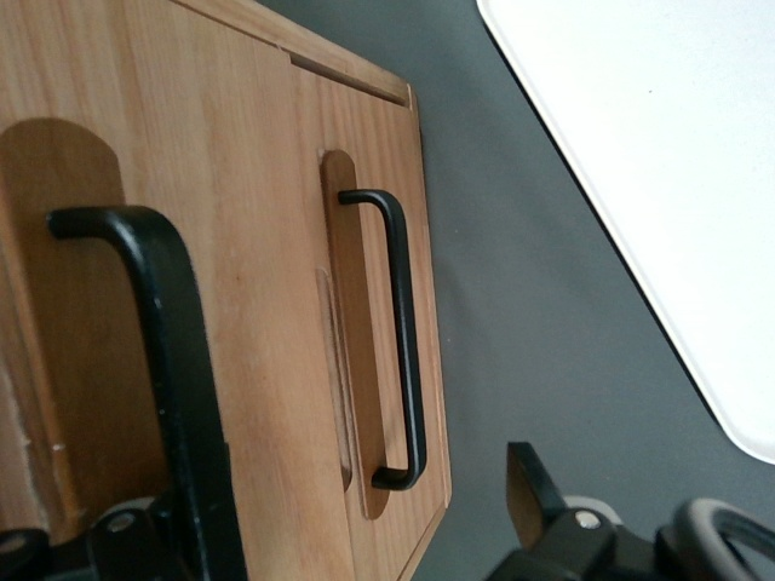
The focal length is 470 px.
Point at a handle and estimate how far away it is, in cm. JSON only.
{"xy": [149, 245], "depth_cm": 10.0}
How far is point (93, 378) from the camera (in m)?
0.117
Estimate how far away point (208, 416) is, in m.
0.111
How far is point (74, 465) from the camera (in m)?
0.112
